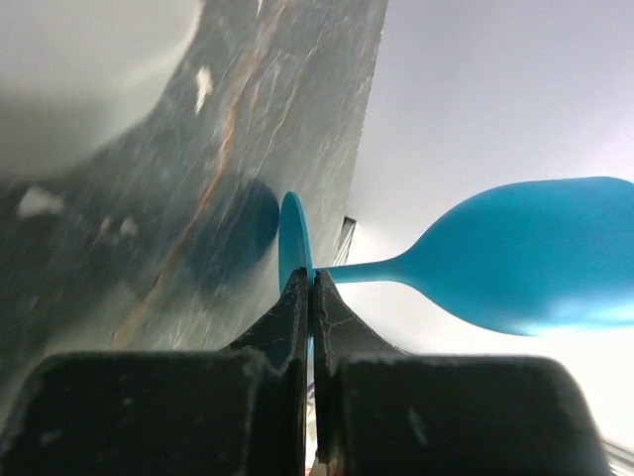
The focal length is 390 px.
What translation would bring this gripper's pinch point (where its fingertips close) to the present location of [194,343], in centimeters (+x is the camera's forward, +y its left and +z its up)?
(0.1, 4.6, -2.4)

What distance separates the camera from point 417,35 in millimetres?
279

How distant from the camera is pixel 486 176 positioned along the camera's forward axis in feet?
1.127

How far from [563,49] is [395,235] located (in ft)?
0.822

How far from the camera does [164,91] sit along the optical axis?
0.083 metres

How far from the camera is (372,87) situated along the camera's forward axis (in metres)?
0.322

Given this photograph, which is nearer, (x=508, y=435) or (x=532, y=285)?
(x=508, y=435)

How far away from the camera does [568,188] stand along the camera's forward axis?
165 mm

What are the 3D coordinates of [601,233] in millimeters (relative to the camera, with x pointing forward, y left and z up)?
(149, -111, 2)

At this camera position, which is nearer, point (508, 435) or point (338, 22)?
point (508, 435)

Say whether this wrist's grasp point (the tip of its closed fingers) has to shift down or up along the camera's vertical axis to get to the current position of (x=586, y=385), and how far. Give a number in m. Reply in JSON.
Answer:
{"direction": "down", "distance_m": 0.189}

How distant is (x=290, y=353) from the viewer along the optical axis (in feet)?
0.246

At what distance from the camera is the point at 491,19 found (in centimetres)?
25.3

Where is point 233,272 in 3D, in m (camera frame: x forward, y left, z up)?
(0.161, 0.035, -0.014)

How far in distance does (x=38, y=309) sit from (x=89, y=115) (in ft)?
0.124

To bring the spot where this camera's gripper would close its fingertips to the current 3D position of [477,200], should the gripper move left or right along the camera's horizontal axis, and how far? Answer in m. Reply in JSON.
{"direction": "right", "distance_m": 0.076}

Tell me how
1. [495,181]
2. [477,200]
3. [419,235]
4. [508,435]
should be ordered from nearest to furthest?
[508,435], [477,200], [495,181], [419,235]

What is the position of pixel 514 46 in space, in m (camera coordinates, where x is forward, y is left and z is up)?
(0.259, -0.134, 0.131)

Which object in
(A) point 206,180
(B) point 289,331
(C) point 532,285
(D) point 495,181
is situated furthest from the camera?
(D) point 495,181

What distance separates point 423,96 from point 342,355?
0.285 metres

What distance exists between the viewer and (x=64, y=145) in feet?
0.214

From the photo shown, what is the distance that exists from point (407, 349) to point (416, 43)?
0.521 metres

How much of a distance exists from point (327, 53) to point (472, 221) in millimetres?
97

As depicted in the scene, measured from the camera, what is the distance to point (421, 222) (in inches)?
16.71

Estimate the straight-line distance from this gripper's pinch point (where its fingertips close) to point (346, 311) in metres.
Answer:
0.049

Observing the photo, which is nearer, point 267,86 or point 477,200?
point 267,86

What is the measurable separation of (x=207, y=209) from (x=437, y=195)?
30.8 cm
